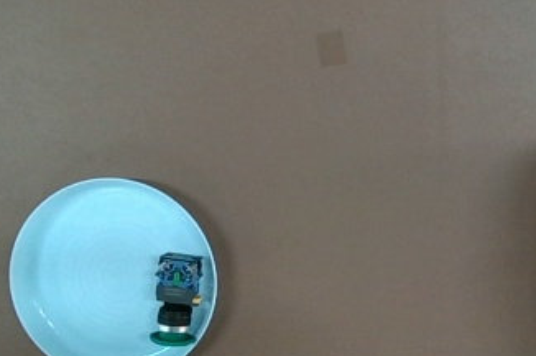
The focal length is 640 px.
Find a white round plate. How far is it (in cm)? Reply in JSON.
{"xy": [87, 248], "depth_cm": 57.7}
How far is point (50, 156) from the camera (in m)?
0.571
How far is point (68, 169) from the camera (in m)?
0.572
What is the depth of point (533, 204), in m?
0.569
